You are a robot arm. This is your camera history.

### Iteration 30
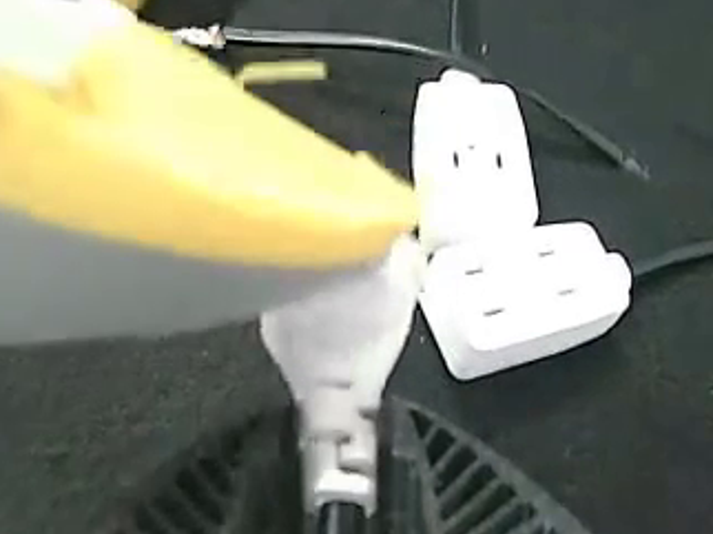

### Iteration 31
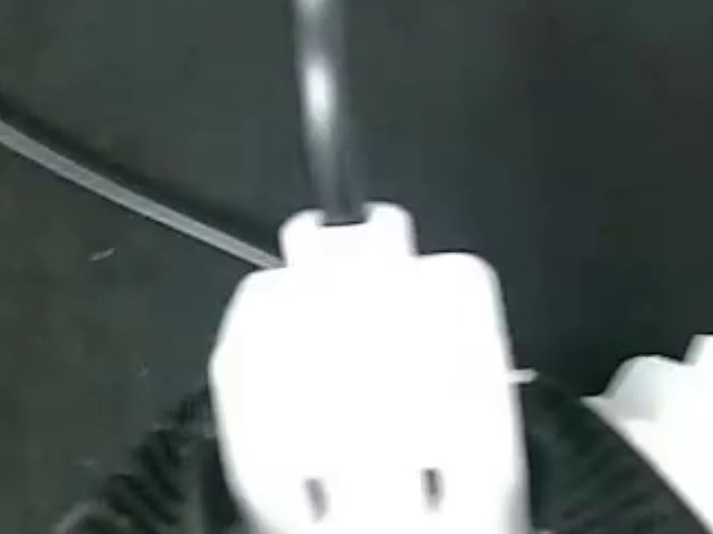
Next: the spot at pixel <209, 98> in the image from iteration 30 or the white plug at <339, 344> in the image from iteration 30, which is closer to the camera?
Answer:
the spot at pixel <209, 98> in the image from iteration 30
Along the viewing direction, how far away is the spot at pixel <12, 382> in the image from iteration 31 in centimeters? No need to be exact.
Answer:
18 centimetres
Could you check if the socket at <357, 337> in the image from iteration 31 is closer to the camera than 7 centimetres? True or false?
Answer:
false
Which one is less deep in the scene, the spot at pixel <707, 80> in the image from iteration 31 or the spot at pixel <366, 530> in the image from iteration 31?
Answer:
the spot at pixel <366, 530> in the image from iteration 31
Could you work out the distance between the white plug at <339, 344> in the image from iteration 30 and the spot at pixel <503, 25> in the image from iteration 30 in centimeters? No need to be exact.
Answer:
23 centimetres
